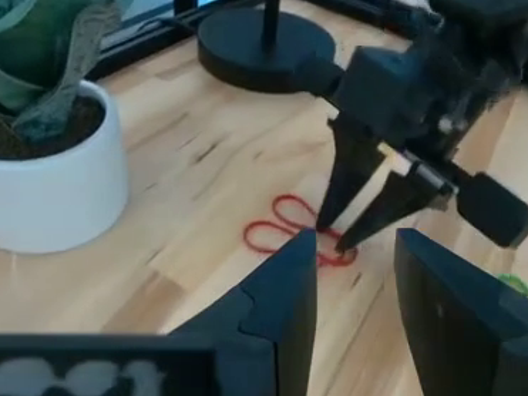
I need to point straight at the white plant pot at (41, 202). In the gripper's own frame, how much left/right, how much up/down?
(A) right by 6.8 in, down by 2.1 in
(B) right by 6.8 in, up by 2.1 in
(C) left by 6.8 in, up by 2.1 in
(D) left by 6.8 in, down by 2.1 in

(D)

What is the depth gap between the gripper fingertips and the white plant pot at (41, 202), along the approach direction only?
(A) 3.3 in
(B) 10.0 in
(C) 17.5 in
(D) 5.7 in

(D)

